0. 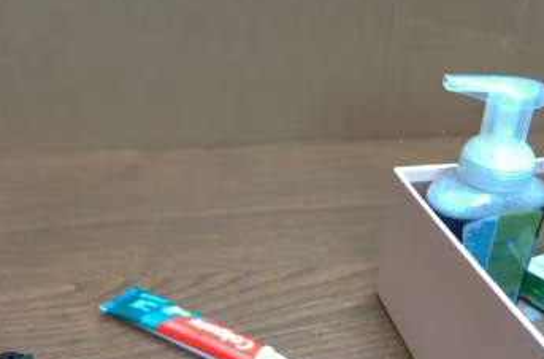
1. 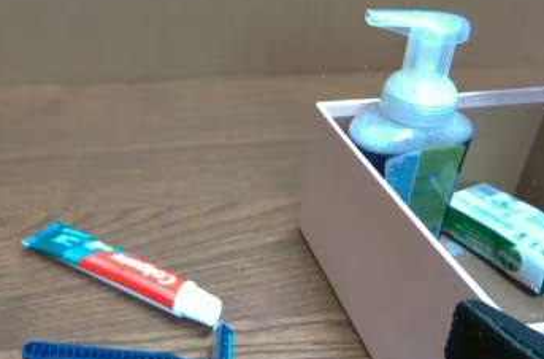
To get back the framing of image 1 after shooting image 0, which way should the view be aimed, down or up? down
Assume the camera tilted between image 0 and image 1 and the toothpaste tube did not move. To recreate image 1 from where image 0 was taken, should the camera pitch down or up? down
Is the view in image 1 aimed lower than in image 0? yes
